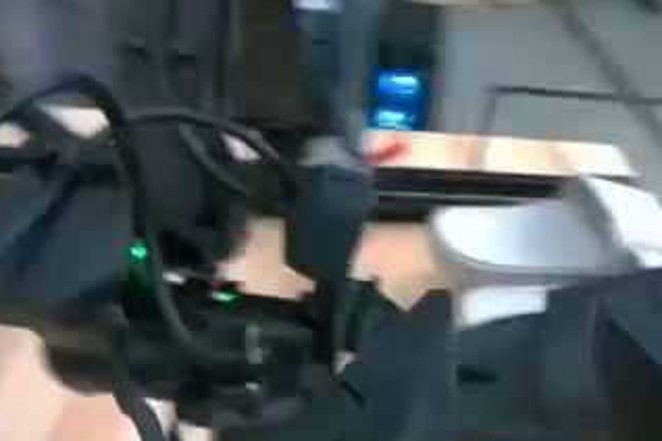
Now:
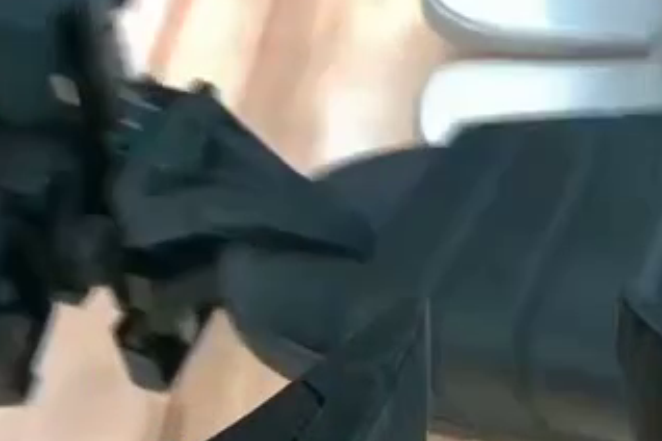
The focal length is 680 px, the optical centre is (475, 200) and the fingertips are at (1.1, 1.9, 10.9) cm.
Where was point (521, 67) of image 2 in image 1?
[518, 289]
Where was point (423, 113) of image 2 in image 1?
[465, 314]
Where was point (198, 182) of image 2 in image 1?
[381, 330]
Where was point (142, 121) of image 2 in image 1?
[355, 296]
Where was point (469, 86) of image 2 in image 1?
[487, 299]
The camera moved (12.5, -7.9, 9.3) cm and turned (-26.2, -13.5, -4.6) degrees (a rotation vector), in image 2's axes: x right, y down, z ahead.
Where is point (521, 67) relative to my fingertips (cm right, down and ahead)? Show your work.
In image 1: (518, 289)
Lens distortion: small
Without the rotation = (518, 289) rotated by (26.2, 13.5, 4.6) degrees = (699, -24)
Parallax in x = 699 - 521 = 178 px
Pixels from centre = 699 - 475 = 224 px
Depth = (focal length · move right - pixels from centre · move ahead) / parallax = (680 · 12.5 - 224 · 9.3) / 178 = (8500 - 2083.2) / 178 = 6416.8 / 178 = 36.0 cm
Right of the camera = (x - centre x) · depth / focal length = (521 - 475) · 36.0 / 680 = 2.4 cm
Down from the camera = (y - centre y) · depth / focal length = (67 - 200) · 36.0 / 680 = -7.0 cm
Offset = (right, down, depth) - fingertips = (2.4, -7.0, 36.0) - (1.1, 1.9, 10.9) = (1.3, -8.9, 25.1) cm
Between the fingers? no
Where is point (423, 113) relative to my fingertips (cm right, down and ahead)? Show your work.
In image 1: (465, 314)
Lens distortion: small
Without the rotation = (465, 314) rotated by (26.2, 13.5, 4.6) degrees = (636, 0)
Parallax in x = 636 - 423 = 213 px
Pixels from centre = 636 - 475 = 161 px
Depth = (focal length · move right - pixels from centre · move ahead) / parallax = (680 · 12.5 - 161 · 9.3) / 213 = (8500 - 1497.3) / 213 = 7002.7 / 213 = 32.9 cm
Right of the camera = (x - centre x) · depth / focal length = (423 - 475) · 32.9 / 680 = -2.5 cm
Down from the camera = (y - centre y) · depth / focal length = (113 - 200) · 32.9 / 680 = -4.2 cm
Offset = (right, down, depth) - fingertips = (-2.5, -4.2, 32.9) - (1.1, 1.9, 10.9) = (-3.6, -6.1, 22.0) cm
Between the fingers? no
